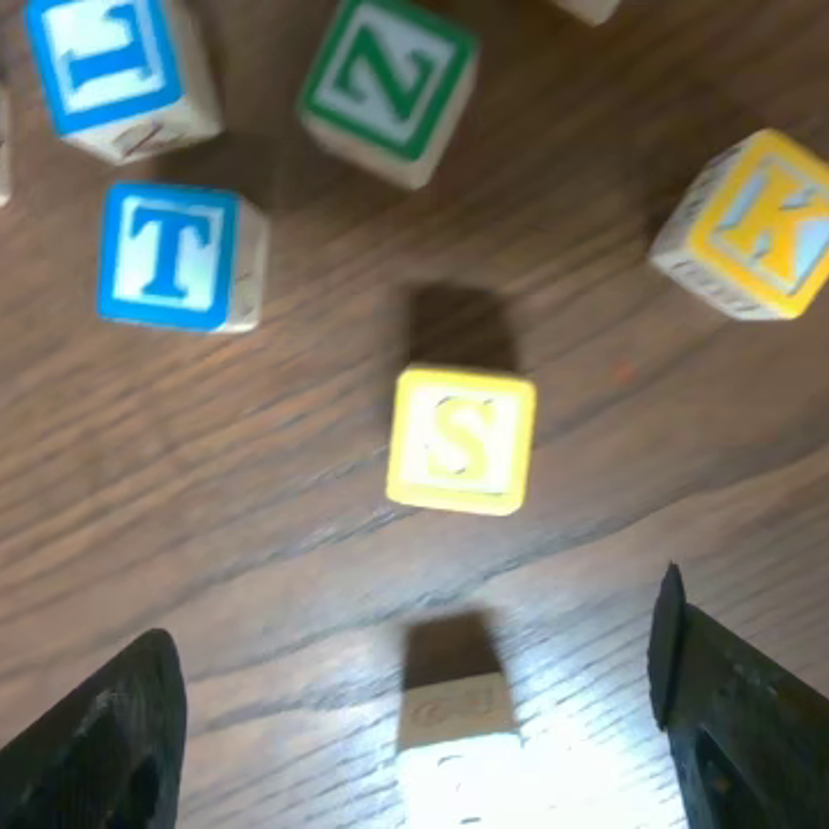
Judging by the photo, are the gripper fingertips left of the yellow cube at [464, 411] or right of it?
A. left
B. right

A.

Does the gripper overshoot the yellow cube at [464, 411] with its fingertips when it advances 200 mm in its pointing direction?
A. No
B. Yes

B.

